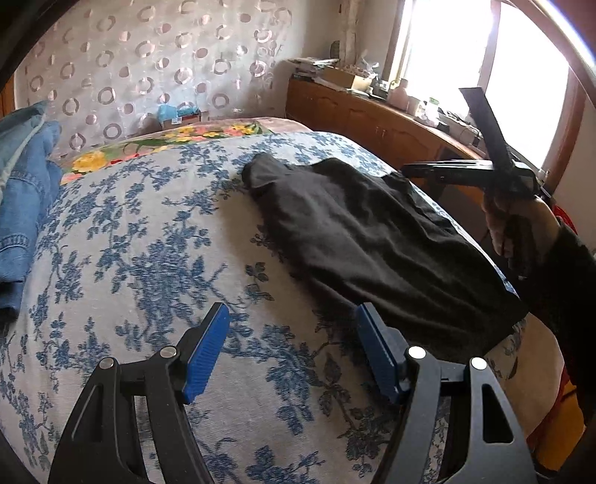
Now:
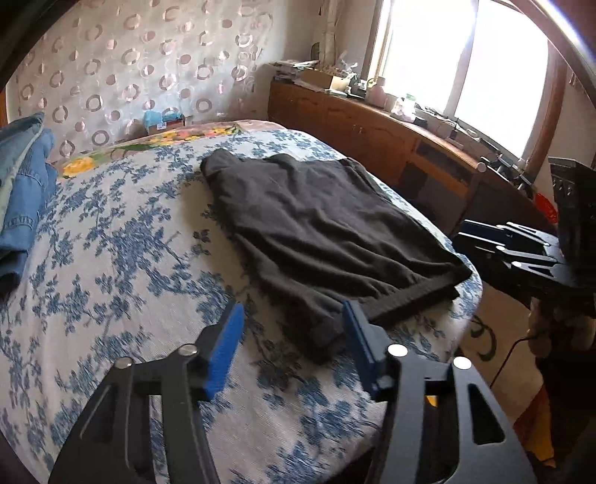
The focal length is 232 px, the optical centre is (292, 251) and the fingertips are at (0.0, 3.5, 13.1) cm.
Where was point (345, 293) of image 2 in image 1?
[426, 341]
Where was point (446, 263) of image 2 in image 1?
[512, 304]
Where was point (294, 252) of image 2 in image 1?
[374, 297]
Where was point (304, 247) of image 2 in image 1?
[382, 288]
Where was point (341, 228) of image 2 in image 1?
[414, 264]
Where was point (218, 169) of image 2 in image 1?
[268, 181]
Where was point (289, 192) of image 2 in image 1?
[351, 215]
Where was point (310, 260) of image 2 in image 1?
[390, 304]
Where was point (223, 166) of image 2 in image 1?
[273, 177]
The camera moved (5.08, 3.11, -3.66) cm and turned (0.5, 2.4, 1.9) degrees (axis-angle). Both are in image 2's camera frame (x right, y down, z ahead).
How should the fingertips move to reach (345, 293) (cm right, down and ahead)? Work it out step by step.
In image 1: (426, 341)
Lens distortion: too large to triangulate
Estimated depth ~ 17.1 cm
Right of the camera = (x - centre x) * depth / focal length = (345 - 292) * 17.1 / 232 = 3.9 cm
Down from the camera = (y - centre y) * depth / focal length = (293 - 251) * 17.1 / 232 = 3.1 cm
Offset = (right, down, depth) - fingertips = (3.9, 3.1, 17.1) - (0.0, 3.5, 13.1) = (3.9, -0.4, 4.0) cm
If I closed now, would that point be between the fingertips? no
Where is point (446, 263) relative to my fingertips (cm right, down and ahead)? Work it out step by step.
In image 1: (512, 304)
Lens distortion: too large to triangulate
Estimated depth ~ 19.5 cm
Right of the camera ~ 15.5 cm
Down from the camera ~ 1.1 cm
Offset = (right, down, depth) - fingertips = (15.5, 1.1, 19.5) - (0.0, 3.5, 13.1) = (15.5, -2.4, 6.4) cm
If I closed now, would that point be between the fingertips? no
